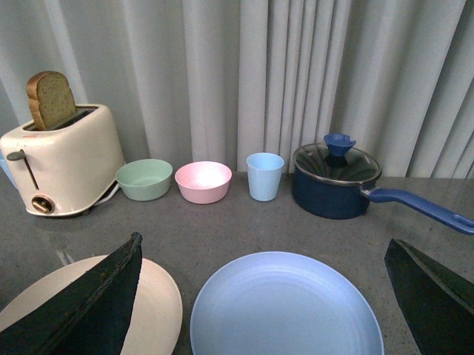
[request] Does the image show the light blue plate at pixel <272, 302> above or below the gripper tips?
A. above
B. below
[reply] B
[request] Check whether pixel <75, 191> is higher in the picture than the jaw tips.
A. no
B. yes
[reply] B
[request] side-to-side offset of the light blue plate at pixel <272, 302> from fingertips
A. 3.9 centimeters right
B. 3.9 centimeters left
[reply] A
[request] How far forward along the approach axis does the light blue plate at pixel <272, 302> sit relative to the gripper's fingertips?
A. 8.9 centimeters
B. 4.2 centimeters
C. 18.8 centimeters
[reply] C
